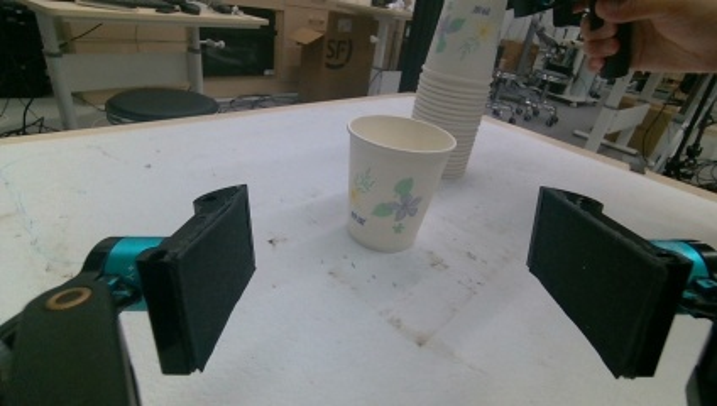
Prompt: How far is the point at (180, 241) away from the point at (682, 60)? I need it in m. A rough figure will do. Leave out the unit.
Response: 0.4

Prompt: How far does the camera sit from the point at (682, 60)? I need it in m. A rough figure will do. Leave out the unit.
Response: 0.3

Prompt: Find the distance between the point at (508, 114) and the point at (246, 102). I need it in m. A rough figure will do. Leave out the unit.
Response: 2.3

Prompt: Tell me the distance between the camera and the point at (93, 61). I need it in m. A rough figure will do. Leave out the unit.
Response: 1.5

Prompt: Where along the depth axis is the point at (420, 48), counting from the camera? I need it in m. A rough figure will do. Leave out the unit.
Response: 1.4

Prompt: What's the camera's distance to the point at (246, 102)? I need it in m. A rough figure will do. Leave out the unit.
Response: 2.6

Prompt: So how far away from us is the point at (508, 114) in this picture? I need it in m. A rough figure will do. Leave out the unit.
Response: 3.3

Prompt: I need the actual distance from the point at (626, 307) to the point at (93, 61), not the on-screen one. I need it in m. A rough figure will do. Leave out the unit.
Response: 2.0

